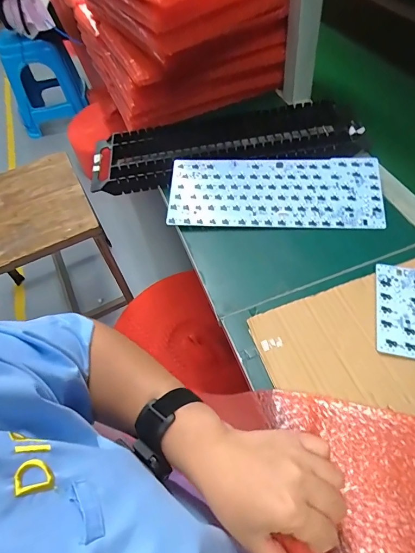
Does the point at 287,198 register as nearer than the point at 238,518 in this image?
No

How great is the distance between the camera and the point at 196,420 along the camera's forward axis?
1.103ft

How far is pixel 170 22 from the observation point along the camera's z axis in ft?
1.64

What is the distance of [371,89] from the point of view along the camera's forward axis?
0.64 m

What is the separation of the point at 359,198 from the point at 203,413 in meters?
0.38

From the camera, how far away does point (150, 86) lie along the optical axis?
2.020 ft

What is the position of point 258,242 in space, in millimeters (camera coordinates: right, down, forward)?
(72, -48, 513)

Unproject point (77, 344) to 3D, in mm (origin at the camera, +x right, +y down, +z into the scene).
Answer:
(-134, 70, 377)

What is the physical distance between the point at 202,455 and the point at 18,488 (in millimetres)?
155

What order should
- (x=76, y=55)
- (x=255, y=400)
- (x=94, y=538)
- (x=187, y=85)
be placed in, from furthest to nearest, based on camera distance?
1. (x=76, y=55)
2. (x=187, y=85)
3. (x=255, y=400)
4. (x=94, y=538)

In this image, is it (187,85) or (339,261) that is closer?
(339,261)

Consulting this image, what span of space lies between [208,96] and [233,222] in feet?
1.03

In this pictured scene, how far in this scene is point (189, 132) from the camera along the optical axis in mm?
658

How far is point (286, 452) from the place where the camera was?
30.0 cm

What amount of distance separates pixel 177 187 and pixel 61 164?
27.51 inches

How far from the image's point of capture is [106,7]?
626mm

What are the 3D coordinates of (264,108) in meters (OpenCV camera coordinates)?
(0.106, -0.310, 0.678)

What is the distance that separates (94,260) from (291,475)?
4.613ft

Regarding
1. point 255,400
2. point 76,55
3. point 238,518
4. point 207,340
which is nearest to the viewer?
point 238,518

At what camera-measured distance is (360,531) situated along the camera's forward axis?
1.000 feet

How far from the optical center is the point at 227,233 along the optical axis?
1.758 feet

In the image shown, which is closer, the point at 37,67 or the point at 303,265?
the point at 303,265

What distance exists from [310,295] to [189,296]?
2.206 feet
